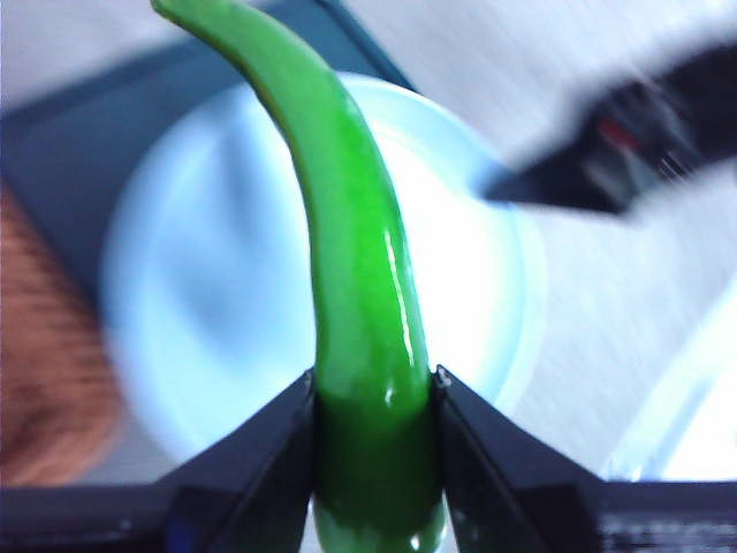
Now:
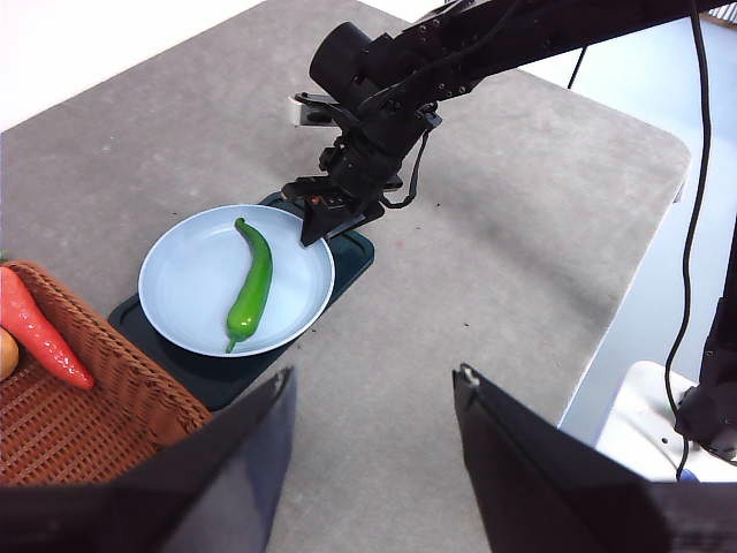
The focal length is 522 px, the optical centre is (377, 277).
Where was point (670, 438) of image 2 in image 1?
out of view
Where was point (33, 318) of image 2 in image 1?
out of view
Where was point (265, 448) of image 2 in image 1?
on the gripper
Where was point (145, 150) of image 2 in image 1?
out of view
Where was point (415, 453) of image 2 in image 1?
hidden
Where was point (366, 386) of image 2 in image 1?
hidden
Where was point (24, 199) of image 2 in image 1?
out of view
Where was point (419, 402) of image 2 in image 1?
hidden
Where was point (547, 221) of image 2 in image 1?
hidden
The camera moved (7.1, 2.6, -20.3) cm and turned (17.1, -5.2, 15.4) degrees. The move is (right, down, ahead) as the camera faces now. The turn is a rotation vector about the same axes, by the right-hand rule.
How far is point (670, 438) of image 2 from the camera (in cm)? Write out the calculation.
Same point in image 1: out of view, so can't triangulate
Estimated depth ≈ 51.6 cm
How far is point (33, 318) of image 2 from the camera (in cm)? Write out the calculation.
Same point in image 1: out of view, so can't triangulate
Estimated depth ≈ 47.0 cm
